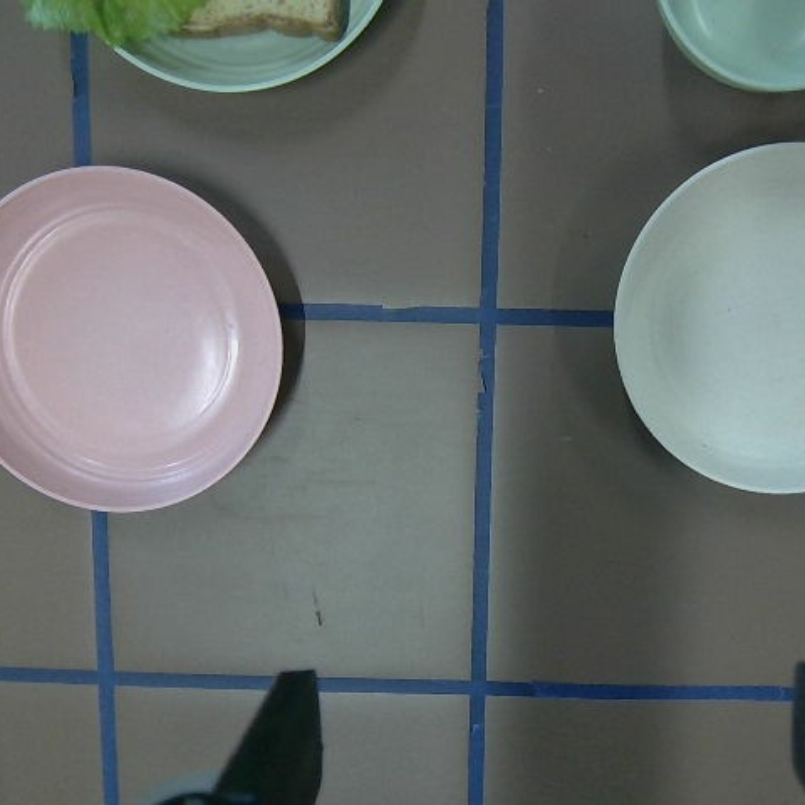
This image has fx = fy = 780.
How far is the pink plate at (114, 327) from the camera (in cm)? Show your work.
True size ≈ 20.2 cm
Edges: (115, 168), (115, 510)
Size in the image = 510 - 168 = 342 px
Depth = focal length · true size / size in the image = 780 · 20.2 / 342 = 46.1 cm
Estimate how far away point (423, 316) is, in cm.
47.6
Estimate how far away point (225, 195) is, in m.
0.467
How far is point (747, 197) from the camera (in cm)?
45.0
